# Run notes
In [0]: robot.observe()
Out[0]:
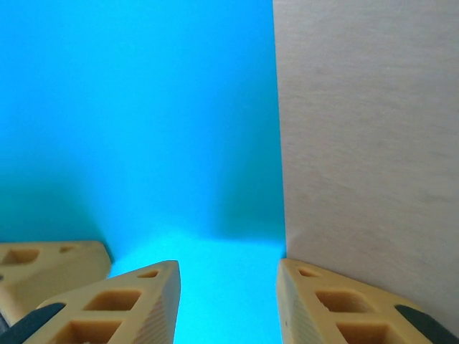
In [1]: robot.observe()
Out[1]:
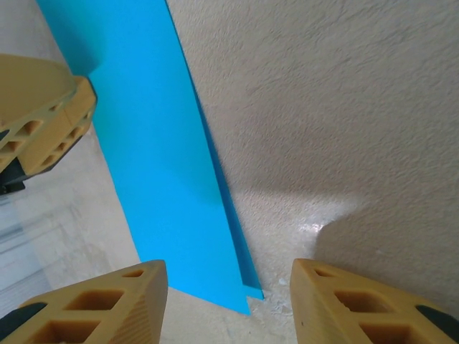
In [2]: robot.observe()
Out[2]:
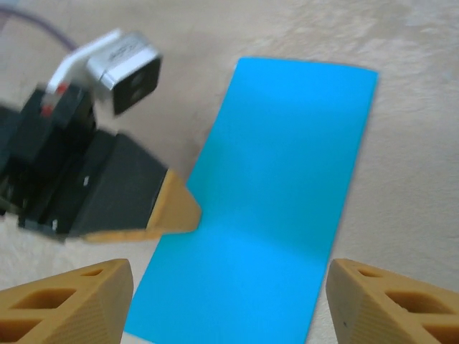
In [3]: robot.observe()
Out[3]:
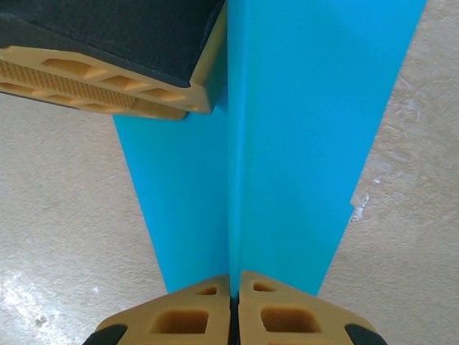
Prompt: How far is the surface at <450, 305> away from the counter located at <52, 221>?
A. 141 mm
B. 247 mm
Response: A

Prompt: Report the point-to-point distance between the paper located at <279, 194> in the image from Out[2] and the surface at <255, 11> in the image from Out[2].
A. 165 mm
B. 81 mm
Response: A

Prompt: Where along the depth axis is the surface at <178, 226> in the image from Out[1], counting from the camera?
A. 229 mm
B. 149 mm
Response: B

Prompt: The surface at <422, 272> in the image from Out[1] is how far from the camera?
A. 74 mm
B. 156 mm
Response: A

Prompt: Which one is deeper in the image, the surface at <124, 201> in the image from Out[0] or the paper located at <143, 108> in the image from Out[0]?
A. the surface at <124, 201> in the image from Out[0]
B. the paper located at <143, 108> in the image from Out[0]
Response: A

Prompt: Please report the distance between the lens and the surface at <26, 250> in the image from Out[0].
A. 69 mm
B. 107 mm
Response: B

